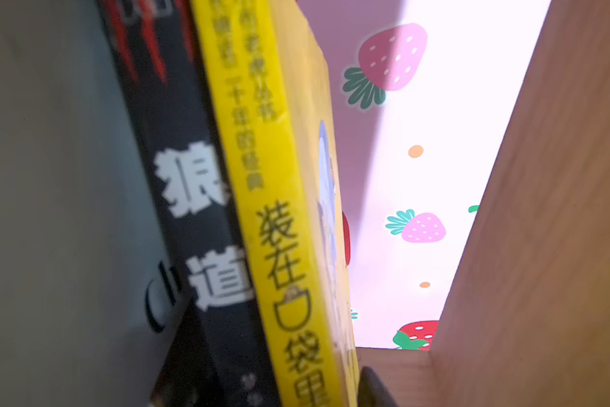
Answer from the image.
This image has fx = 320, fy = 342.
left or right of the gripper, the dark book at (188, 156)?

Left

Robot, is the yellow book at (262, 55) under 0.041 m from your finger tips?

No

